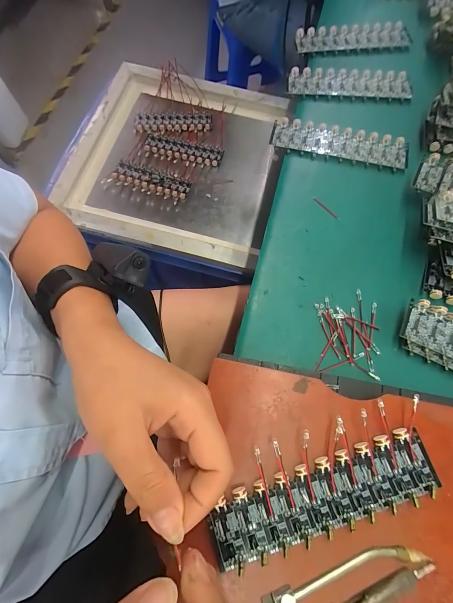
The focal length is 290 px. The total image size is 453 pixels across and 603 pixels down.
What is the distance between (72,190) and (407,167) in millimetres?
546

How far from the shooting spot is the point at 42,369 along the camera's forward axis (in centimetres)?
21.6

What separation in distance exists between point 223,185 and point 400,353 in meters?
0.442

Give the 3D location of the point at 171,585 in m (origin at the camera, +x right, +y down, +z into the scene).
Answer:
(-0.025, 0.133, 0.134)

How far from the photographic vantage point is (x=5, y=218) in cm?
24.7

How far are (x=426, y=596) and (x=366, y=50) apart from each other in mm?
593

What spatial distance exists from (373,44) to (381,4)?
0.104 m

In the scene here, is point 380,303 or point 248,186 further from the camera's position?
point 248,186

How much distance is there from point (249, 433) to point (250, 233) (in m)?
0.389

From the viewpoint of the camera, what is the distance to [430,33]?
40.5 centimetres

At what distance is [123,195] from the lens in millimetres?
572

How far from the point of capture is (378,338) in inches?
10.98

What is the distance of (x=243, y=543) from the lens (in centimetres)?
19.6

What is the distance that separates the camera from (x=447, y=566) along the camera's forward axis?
0.632 feet

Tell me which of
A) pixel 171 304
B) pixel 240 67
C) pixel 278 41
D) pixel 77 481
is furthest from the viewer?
pixel 240 67

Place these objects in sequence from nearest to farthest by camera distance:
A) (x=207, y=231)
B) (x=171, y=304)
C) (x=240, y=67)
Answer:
(x=171, y=304) < (x=207, y=231) < (x=240, y=67)

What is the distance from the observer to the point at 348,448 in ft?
0.705

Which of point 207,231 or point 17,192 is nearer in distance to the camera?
point 17,192

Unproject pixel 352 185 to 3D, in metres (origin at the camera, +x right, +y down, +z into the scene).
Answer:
(0.148, -0.137, 0.340)

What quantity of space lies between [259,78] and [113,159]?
103.5 cm

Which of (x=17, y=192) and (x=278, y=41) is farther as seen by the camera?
(x=278, y=41)

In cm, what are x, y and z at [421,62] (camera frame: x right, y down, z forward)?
(27.2, -33.3, 40.1)

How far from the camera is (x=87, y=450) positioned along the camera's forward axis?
289mm
